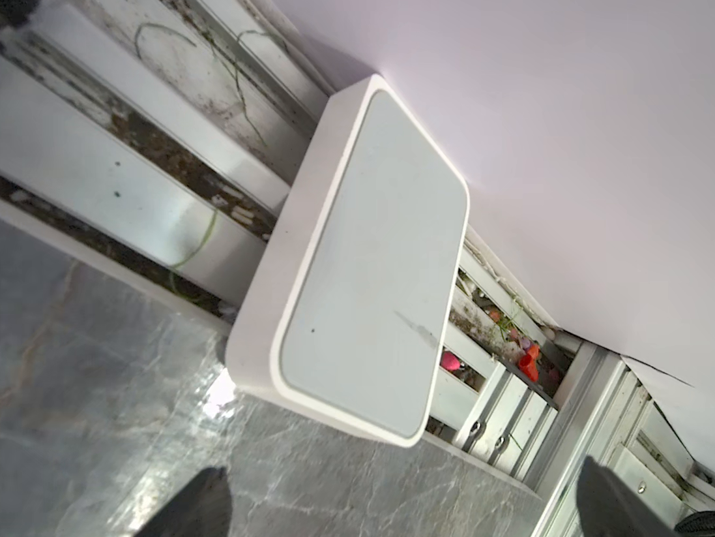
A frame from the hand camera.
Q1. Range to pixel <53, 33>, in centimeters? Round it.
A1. 11 centimeters.

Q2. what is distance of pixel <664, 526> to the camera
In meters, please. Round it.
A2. 0.07 meters.

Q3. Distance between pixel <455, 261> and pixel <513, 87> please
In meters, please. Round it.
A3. 0.07 meters.

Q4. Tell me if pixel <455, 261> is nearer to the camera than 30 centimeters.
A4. Yes.

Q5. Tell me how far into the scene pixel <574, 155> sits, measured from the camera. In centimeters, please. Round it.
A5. 13 centimeters.

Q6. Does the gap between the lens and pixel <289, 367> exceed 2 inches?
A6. Yes.

